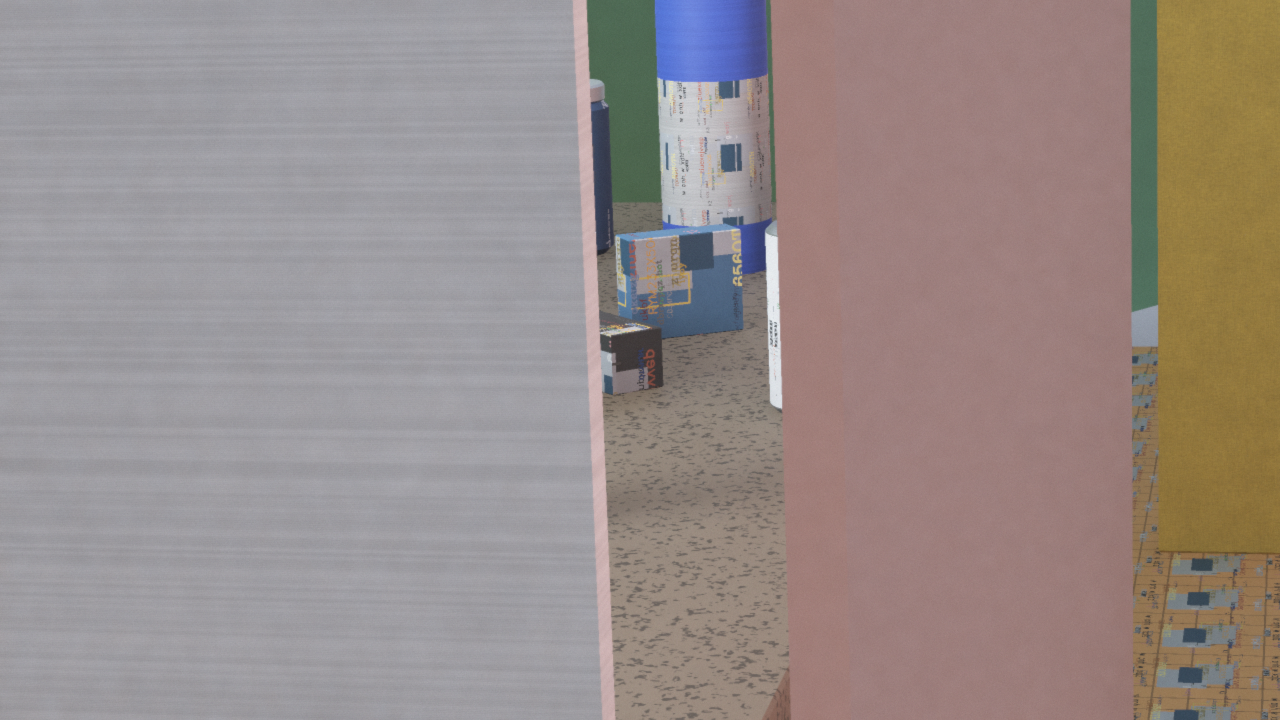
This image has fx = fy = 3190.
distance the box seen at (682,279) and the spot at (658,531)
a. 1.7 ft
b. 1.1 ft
a. 1.7 ft
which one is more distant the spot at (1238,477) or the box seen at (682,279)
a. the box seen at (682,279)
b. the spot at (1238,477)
b. the spot at (1238,477)
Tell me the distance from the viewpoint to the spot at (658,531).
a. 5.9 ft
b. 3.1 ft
a. 5.9 ft
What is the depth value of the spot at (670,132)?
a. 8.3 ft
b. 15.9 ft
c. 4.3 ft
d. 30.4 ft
a. 8.3 ft
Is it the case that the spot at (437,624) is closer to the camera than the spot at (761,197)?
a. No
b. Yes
b. Yes
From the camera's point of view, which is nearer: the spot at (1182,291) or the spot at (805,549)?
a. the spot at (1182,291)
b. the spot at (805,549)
b. the spot at (805,549)
